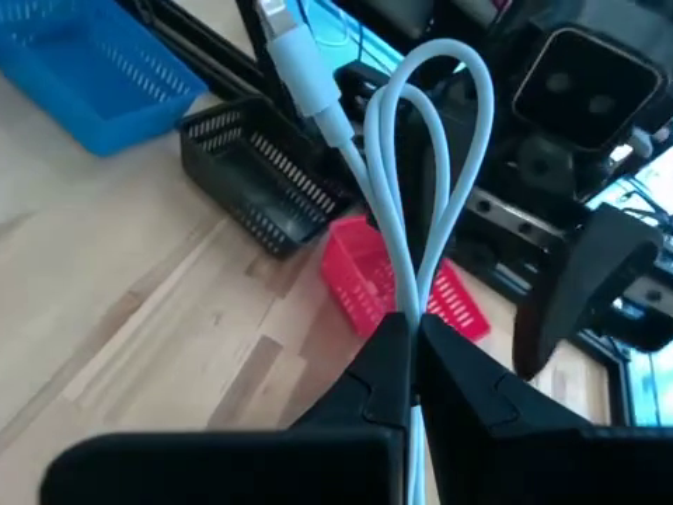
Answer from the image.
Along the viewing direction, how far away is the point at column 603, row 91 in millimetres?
The point at column 603, row 91 is at a depth of 162 mm.
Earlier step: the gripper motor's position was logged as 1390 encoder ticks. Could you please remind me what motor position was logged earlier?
1390 encoder ticks.
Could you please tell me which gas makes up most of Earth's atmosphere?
Nitrogen.
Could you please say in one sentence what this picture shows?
A black gripper holds a looped white cable above a wooden surface with several plastic baskets and some dark equipment.
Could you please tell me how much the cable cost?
Sorry, the photo can't show that.
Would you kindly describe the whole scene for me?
In the foreground, black gripper fingers pinch a white cable that is folded into loops, with its connector near the top. Behind it, blue, black and pink plastic baskets rest on a light wooden surface. Dark mechanical equipment fills much of the right side, with bright areas beyond it.
